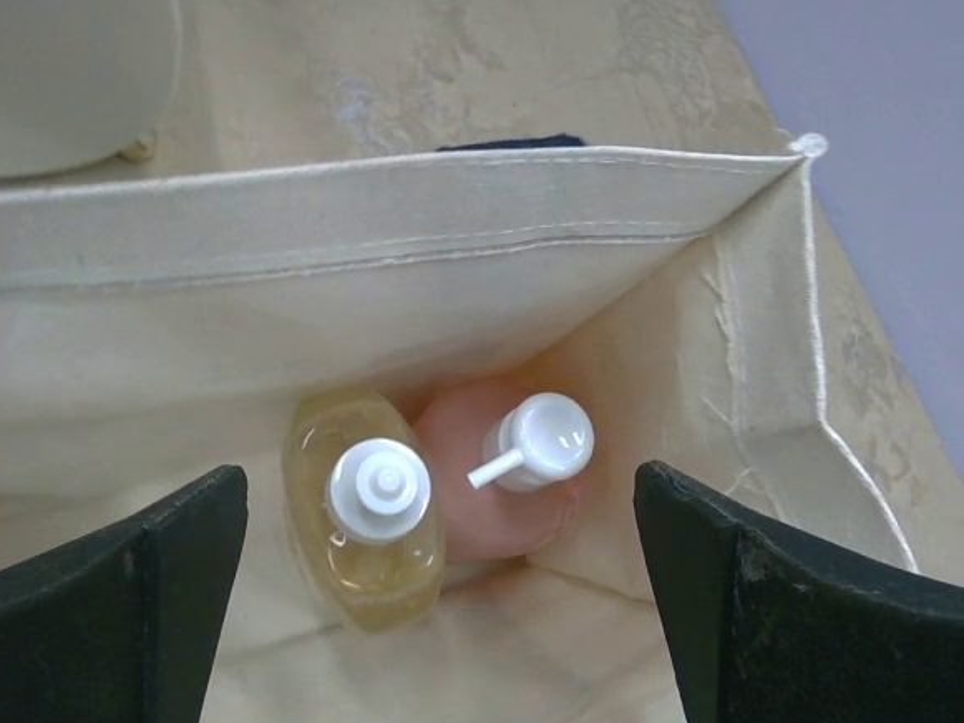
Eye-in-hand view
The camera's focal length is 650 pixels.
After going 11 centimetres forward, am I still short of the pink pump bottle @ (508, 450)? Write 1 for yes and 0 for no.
0
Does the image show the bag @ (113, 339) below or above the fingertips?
The bag @ (113, 339) appears above the fingertips in the image.
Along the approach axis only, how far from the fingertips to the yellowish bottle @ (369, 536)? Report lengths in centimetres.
About 0.7 centimetres, forward only.
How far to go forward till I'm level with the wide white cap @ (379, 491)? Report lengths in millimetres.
Around 14 millimetres to go.
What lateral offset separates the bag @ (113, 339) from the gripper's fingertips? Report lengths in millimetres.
About 85 millimetres to the left.
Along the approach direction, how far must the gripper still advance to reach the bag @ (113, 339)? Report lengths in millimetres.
The bag @ (113, 339) is 38 millimetres ahead.
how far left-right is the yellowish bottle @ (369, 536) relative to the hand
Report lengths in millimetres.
About 20 millimetres to the left, I think.
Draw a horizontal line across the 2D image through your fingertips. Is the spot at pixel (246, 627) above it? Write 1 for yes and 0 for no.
0.
